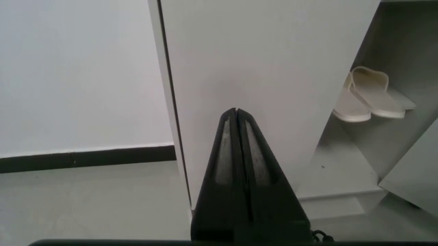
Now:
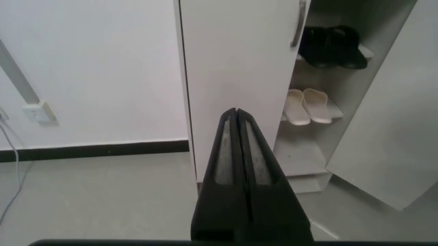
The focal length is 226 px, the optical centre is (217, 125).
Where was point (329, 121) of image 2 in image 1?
[401, 114]
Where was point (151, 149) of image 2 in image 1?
[131, 158]
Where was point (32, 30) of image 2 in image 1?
out of view
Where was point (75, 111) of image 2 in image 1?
[17, 106]
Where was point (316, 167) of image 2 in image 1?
[364, 184]
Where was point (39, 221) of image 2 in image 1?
out of view
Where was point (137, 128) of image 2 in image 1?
[110, 130]
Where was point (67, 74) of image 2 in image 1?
out of view
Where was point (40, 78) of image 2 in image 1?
out of view
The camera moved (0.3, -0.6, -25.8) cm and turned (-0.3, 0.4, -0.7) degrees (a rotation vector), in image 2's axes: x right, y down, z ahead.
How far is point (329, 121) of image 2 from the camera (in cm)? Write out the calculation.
In image 1: (401, 114)
Lens distortion: small
With the camera's turn undone = (401, 114) rotated by (0.3, -0.4, 0.7) degrees = (399, 115)
Parallax in x = 399 − 329 = 70 px
Pixels from centre = 399 − 217 = 182 px
Depth = (focal length × move right − pixels from centre × move ahead) ÷ parallax = (226 × 0.3 − 182 × (-25.8)) ÷ 70 = (67.8 − (-4695.6)) ÷ 70 = 4763.4 ÷ 70 = 68.0 cm
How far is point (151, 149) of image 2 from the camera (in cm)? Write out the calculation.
In image 1: (131, 158)
Lens distortion: small
With the camera's turn undone = (131, 158) rotated by (0.3, -0.4, 0.7) degrees = (129, 156)
Parallax in x = 129 − 151 = -22 px
Pixels from centre = 129 − 217 = -88 px
Depth = (focal length × move right − pixels from centre × move ahead) ÷ parallax = (226 × 0.3 − (-88) × (-25.8)) ÷ (-22) = (67.8 − 2270.4) ÷ (-22) = -2202.6 ÷ (-22) = 100.1 cm
